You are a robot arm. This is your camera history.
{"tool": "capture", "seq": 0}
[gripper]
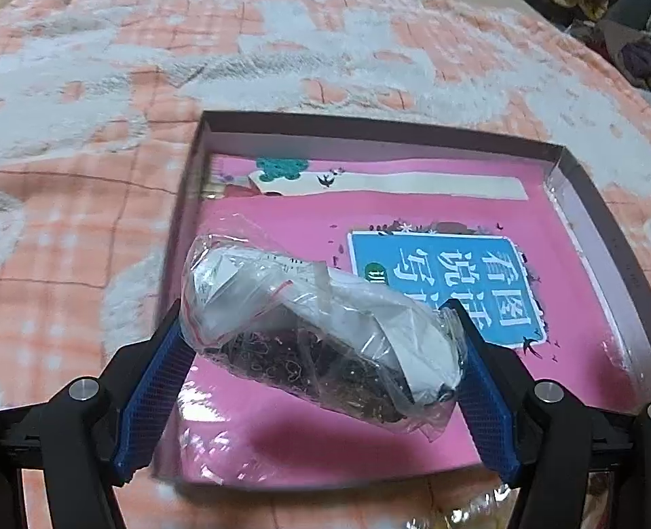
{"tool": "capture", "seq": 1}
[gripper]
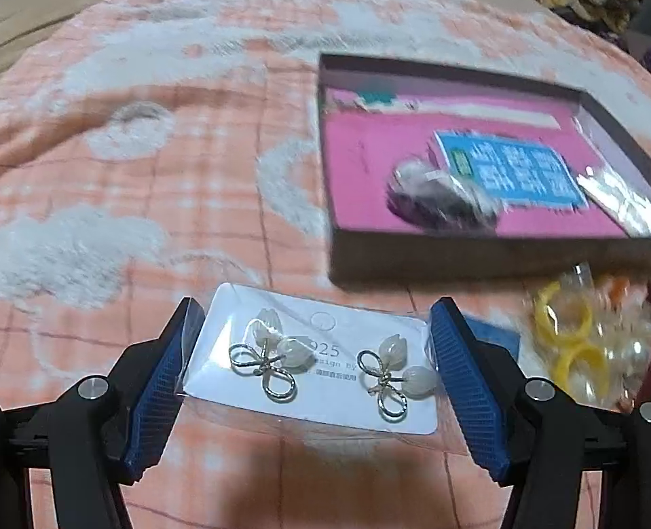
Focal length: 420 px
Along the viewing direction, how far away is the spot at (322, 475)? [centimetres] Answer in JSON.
{"estimate_cm": 16.9}
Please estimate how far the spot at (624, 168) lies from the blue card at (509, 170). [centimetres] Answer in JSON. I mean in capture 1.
{"estimate_cm": 14.8}
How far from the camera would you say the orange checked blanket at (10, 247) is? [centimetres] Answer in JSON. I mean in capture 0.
{"estimate_cm": 21.3}
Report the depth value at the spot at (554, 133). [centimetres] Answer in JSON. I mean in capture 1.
{"estimate_cm": 36.8}
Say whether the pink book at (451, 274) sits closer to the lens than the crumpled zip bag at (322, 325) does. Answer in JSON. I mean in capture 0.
{"estimate": false}
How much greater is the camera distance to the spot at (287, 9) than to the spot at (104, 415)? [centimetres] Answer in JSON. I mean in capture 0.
{"estimate_cm": 40.8}
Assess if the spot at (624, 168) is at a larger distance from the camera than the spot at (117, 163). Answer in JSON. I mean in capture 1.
{"estimate": true}
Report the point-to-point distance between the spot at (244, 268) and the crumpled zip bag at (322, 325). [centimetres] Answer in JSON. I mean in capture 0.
{"estimate_cm": 2.5}
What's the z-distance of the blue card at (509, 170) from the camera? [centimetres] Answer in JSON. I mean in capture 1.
{"estimate_cm": 30.7}
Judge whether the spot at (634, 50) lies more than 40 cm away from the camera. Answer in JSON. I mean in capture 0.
{"estimate": true}
